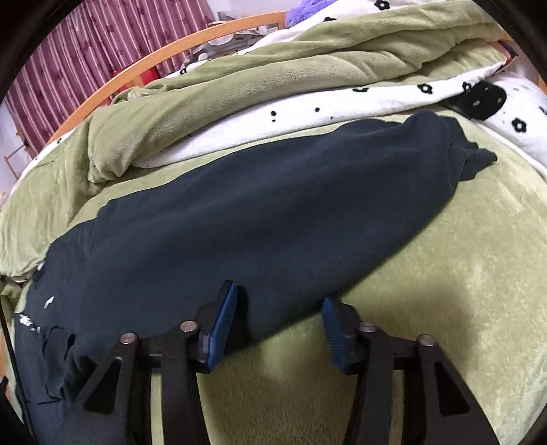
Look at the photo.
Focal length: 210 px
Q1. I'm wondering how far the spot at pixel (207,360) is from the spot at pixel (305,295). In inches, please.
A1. Roughly 2.4 inches

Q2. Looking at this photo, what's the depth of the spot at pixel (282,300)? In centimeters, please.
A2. Roughly 10.9 centimeters

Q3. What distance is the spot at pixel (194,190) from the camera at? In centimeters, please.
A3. Roughly 17.0 centimeters

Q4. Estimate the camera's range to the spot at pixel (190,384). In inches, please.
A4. Roughly 1.9 inches

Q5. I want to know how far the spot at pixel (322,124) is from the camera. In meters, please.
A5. Roughly 0.223 meters

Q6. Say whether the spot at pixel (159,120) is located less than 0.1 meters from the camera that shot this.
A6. No

